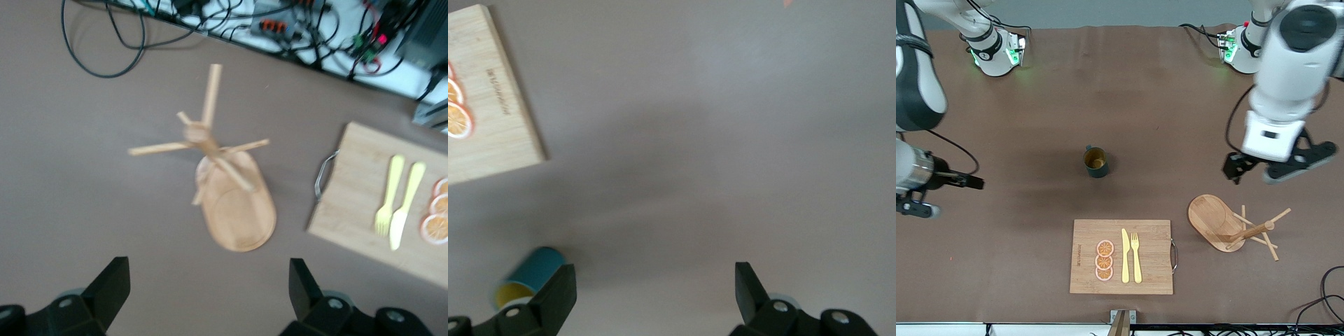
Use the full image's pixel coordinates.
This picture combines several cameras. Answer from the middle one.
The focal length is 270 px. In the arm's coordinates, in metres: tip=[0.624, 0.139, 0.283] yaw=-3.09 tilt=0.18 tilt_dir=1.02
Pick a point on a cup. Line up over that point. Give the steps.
Cup: pixel (540, 266)
Where the gripper would land: (683, 160)
Gap right in the picture: about -0.238 m
Gap up in the picture: about -0.172 m
Picture right, in the arm's axes = (cos(yaw), sin(yaw)) = (cos(-3.09), sin(-3.09)) = (-0.999, -0.052)
Picture up, in the arm's axes = (-sin(yaw), cos(yaw)) = (0.052, -0.999)
Move = gap right * picture right + gap up * picture up = -0.238 * (-0.999, -0.052) + (-0.172) * (0.052, -0.999) = (0.229, 0.184) m
Target = tip + move = (0.624, 0.139) + (0.229, 0.184) = (0.853, 0.323) m
Distance to move = sqrt(0.229^2 + 0.184^2) = 0.294 m
Lined up before the move (within 0.02 m)? 0.294 >= 0.02, so no
